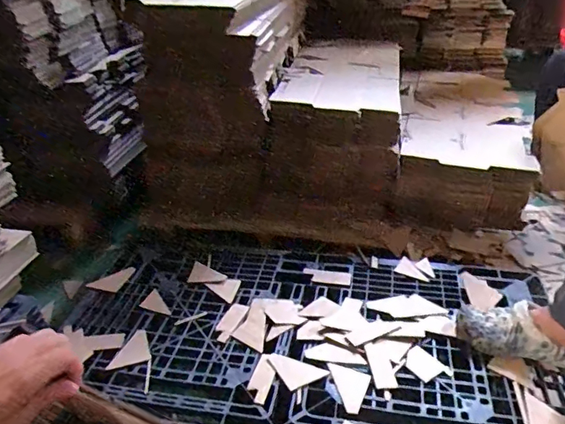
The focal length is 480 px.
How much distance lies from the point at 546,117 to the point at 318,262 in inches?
43.14

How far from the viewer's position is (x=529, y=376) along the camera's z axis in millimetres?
934

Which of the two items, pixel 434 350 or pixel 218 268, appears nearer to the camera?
pixel 434 350

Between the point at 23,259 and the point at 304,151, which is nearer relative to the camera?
the point at 23,259

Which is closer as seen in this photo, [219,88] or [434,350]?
[434,350]

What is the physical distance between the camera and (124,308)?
1121 millimetres

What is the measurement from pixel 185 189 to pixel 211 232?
5.64 inches

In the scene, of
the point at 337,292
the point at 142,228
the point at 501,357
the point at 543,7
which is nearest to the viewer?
the point at 501,357

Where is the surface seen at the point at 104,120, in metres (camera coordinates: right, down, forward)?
(-0.583, -0.297, 1.581)

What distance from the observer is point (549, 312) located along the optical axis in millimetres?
941

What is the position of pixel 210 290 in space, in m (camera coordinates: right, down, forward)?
(-0.178, 0.195, 1.182)

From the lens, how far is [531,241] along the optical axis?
1506 mm

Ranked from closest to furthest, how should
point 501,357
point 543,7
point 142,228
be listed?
point 501,357
point 142,228
point 543,7

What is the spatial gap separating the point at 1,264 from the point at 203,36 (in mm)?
785

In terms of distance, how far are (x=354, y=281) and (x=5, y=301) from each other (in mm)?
839

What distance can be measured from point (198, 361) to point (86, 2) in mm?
1271

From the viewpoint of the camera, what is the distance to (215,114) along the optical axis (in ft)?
4.51

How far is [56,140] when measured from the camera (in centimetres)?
129.2

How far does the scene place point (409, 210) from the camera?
1.37 meters

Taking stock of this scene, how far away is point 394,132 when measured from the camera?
134.5cm

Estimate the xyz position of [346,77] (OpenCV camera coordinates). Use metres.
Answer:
(0.194, -0.410, 1.502)

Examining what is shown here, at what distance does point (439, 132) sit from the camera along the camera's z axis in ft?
4.78

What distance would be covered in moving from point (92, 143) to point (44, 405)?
3.867 feet
